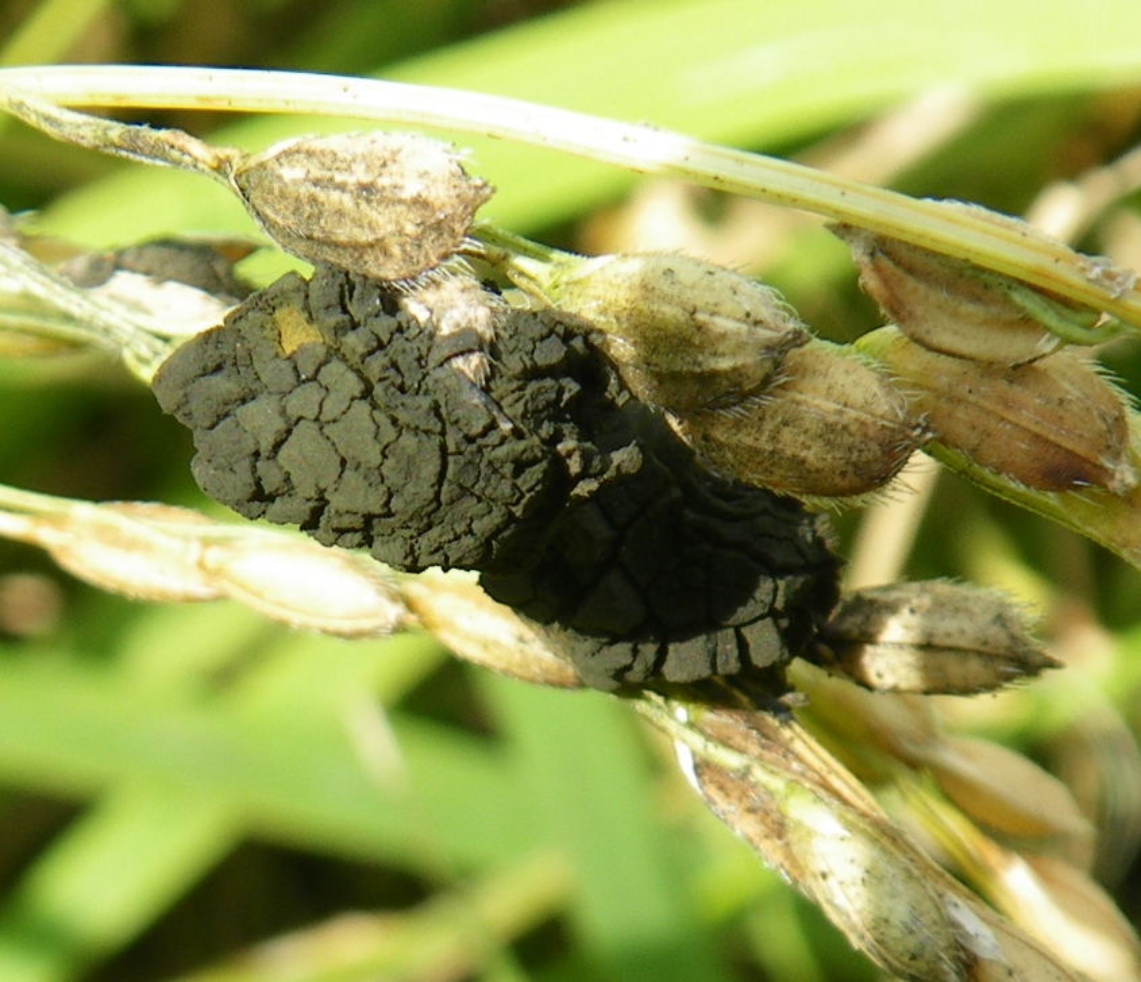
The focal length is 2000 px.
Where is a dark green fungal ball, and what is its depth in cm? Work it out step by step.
Pixel: (498, 478)
Edge pixels: (191, 343), (823, 619)
Apparent size = √((823 - 191)² + (619 - 343)²) = 690 px
True size ≈ 1.9 cm
Depth = focal length · true size / apparent size = 2000 · 1.9 / 690 = 5.5 cm
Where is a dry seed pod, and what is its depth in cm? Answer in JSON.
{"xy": [679, 327], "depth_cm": 5.5}
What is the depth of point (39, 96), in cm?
6.0
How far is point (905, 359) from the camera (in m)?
0.058
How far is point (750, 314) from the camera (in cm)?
5.6
